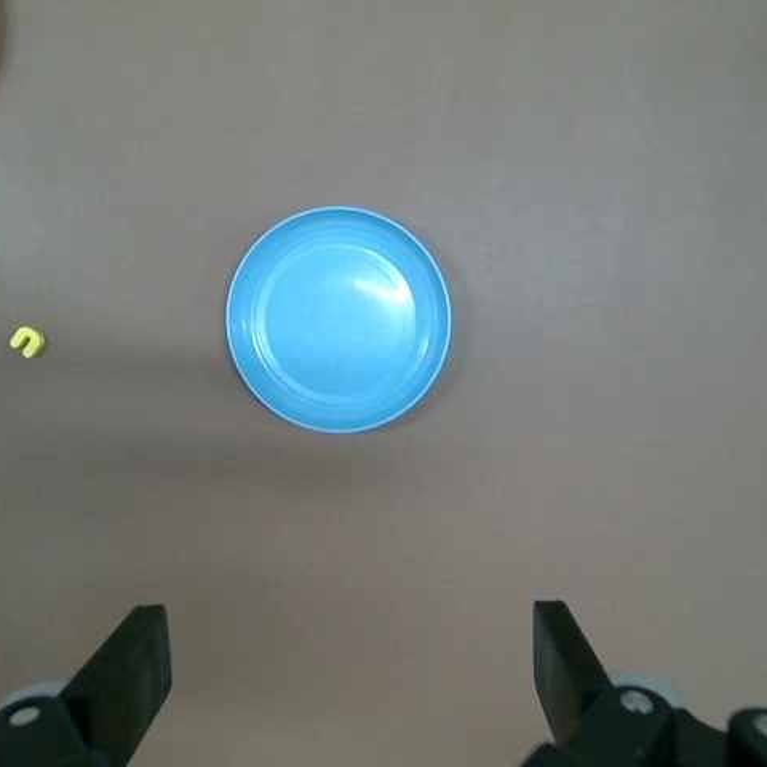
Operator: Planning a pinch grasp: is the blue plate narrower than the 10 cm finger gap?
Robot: no
